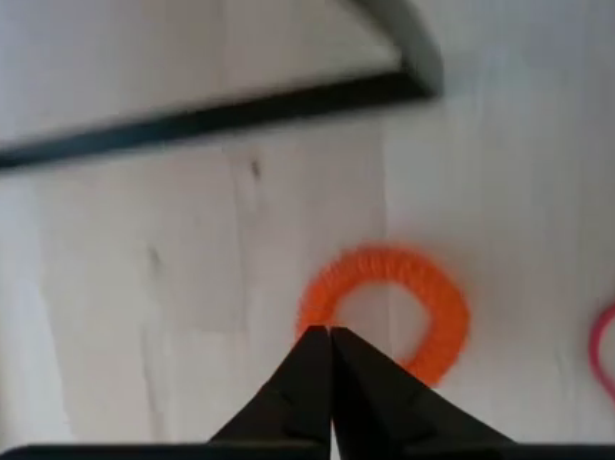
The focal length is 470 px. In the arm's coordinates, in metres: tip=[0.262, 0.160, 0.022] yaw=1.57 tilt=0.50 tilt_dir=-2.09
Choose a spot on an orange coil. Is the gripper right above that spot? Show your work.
Orange coil: pixel (366, 265)
Where the gripper would land: (359, 317)
Offset right in the image ≈ 0.003 m
Offset up in the image ≈ 0.015 m
Image right, in the arm's axes = (cos(yaw), sin(yaw)) = (cos(1.57), sin(1.57)) = (0.001, 1.000)
Image up, in the arm's axes = (-sin(yaw), cos(yaw)) = (-1.000, 0.001)
Move = offset right × image right + offset up × image up = 0.003 × (0.001, 1.000) + 0.015 × (-1.000, 0.001) = (-0.015, 0.003) m
Goal = tip + move = (0.262, 0.160) + (-0.015, 0.003) = (0.247, 0.163) m
Length of the move = √((-0.015)² + 0.003²) = 0.015 m
Lined up (within 0.02 m)? 0.015 < 0.02, so yes
